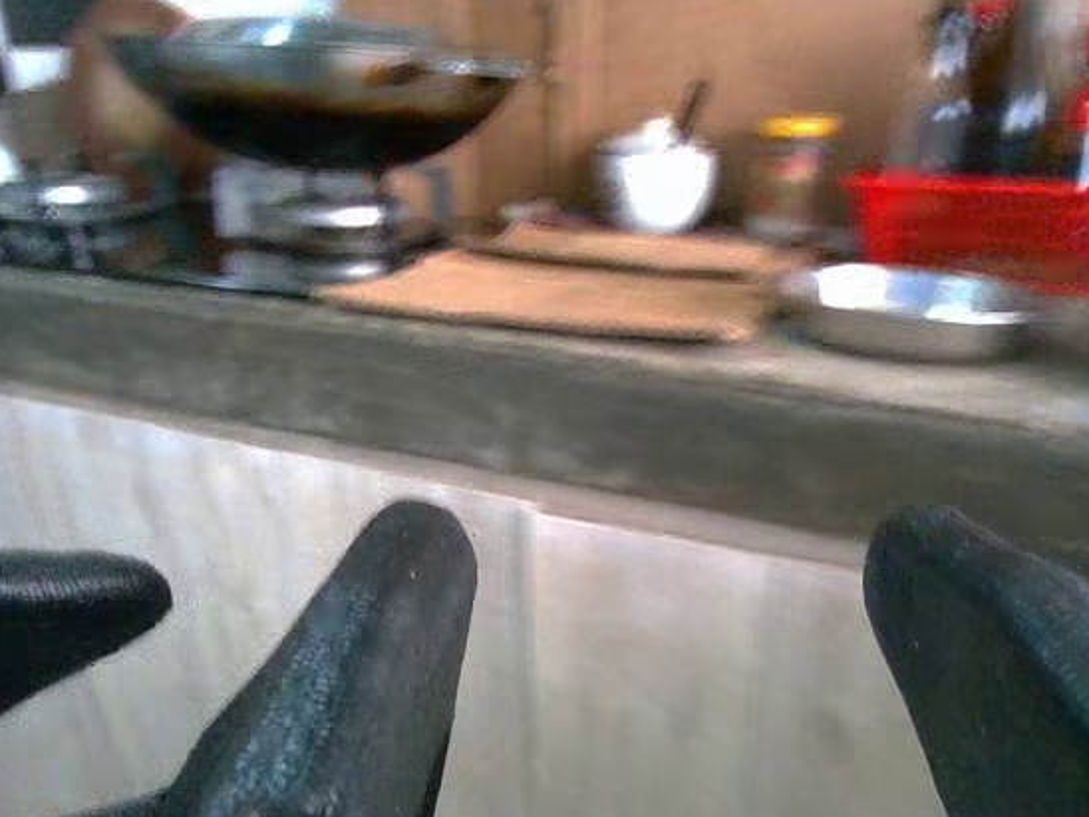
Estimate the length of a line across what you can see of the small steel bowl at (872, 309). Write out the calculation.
Real size ≈ 12.8 cm
Opposite edges: (784, 301), (1027, 325)
Size in pixels = √((1027 - 784)² + (325 - 301)²) = 244 px
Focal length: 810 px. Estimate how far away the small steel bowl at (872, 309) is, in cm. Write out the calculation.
Depth = focal length · real size / size in pixels = 810 · 12.8 / 244 = 42.5 cm
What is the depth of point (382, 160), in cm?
69.8
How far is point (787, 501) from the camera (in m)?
0.410
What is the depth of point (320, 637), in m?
0.068
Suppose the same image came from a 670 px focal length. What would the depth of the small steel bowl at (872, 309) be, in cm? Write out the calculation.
Depth = focal length · real size / size in pixels = 670 · 12.8 / 244 = 35.1 cm
